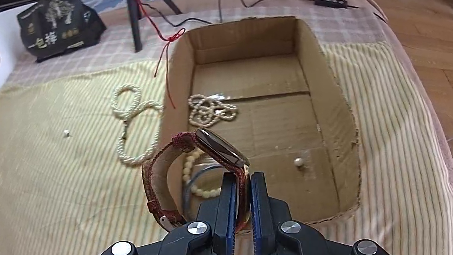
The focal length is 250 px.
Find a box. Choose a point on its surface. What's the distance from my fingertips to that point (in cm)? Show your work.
Where the fingertips would meet: pixel (245, 184), depth ≈ 12.9 cm
Box: pixel (269, 65), depth ≈ 33.9 cm
Forward = object depth − fingertip depth = 33.9 − 12.9 = 21.0 cm
Right of the fingertips ≈ 3.5 cm
Down from the fingertips ≈ -10.7 cm
Distance = √(forward² + right² + down²) = √(21.0² + 3.5² + (-10.7)²) = 23.8 cm
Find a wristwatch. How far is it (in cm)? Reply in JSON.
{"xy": [162, 206], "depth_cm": 12.3}
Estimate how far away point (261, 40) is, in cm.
33.6
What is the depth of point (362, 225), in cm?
20.4
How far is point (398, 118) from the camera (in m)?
0.267
